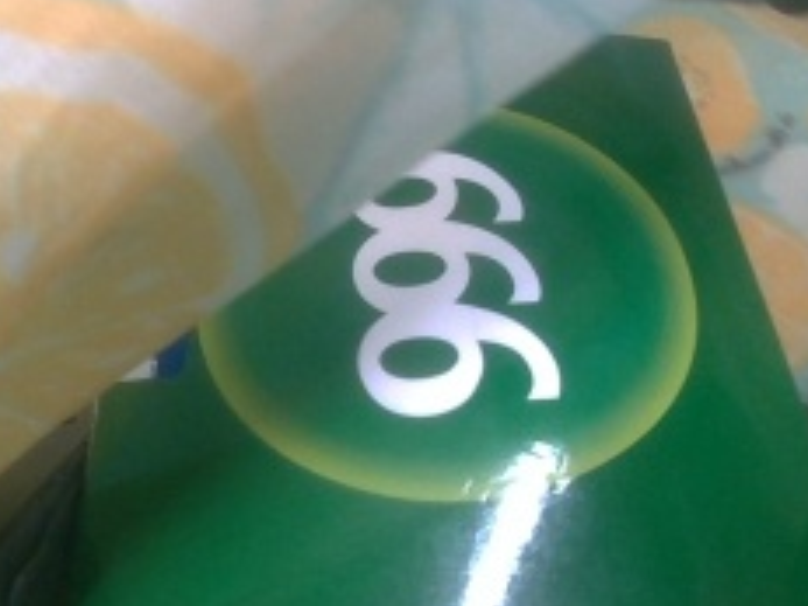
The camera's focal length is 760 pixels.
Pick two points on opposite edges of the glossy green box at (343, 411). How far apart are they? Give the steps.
True size ≈ 6.8 cm
Edges: (91, 443), (778, 357)
Apparent size = √((778 - 91)² + (443 - 357)²) = 692 px
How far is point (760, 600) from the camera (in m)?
0.063
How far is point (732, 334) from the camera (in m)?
0.076
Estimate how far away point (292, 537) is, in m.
0.065
